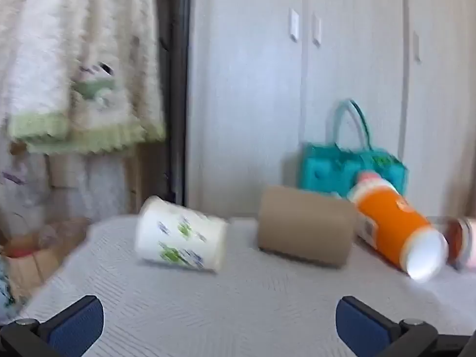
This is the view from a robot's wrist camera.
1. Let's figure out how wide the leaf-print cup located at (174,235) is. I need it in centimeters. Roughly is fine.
around 6 cm
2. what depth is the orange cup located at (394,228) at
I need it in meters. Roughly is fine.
around 0.38 m
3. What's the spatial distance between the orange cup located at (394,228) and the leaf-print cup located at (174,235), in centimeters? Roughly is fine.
around 24 cm
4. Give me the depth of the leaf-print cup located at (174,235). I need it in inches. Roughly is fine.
around 14 in
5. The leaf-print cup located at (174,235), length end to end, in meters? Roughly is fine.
around 0.09 m
